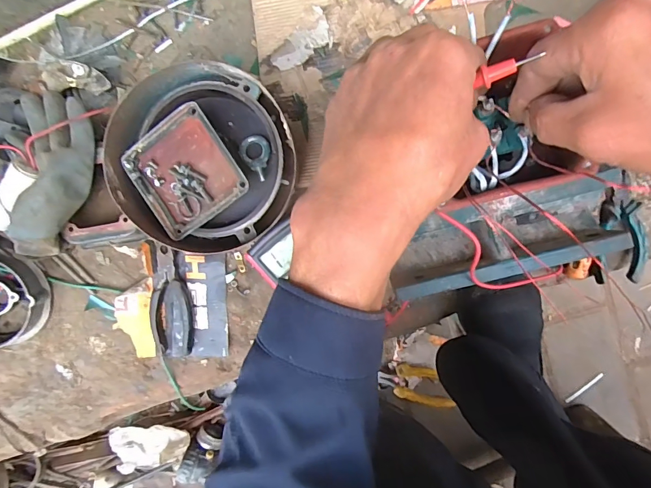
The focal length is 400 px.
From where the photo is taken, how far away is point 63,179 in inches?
17.20

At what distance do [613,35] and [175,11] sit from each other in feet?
1.595

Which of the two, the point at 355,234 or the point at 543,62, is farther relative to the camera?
the point at 543,62

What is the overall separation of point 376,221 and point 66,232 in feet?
1.475

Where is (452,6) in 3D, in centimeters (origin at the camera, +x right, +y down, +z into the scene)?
(14.9, -27.9, 46.6)

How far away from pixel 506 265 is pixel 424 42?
183mm

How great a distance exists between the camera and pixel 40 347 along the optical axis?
54.2 cm

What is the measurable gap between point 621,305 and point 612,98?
2.090 ft

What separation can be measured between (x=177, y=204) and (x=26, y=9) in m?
0.305

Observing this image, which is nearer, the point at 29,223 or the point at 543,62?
the point at 543,62

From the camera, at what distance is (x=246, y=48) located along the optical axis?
1.598ft

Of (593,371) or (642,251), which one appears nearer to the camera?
(642,251)

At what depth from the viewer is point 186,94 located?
0.430 metres

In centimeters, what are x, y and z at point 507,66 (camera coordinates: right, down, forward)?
(9.6, -9.4, 20.9)

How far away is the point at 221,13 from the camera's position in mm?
489

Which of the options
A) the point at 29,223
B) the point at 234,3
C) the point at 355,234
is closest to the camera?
the point at 355,234

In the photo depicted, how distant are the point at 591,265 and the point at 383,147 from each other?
0.426 m

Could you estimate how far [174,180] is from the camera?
442 millimetres

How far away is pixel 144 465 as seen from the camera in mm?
715

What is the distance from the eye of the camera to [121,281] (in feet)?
1.750

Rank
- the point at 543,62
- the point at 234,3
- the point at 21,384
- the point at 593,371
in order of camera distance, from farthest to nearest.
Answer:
1. the point at 593,371
2. the point at 21,384
3. the point at 234,3
4. the point at 543,62

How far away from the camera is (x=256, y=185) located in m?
0.440

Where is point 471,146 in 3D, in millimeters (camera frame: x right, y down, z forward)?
(71, -47, 192)
